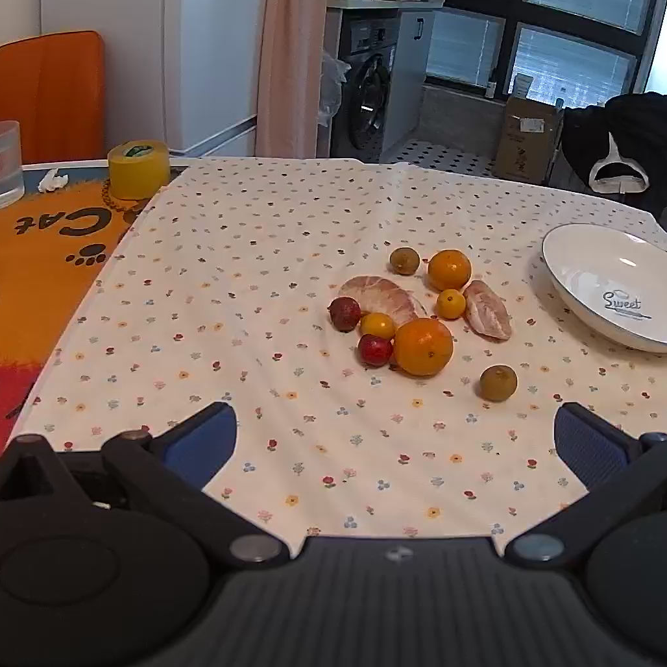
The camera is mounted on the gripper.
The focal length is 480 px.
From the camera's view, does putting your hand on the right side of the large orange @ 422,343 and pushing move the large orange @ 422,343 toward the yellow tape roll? yes
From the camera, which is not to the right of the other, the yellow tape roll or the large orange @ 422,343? the yellow tape roll
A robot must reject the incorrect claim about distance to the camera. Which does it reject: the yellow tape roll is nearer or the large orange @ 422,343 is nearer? the yellow tape roll is nearer
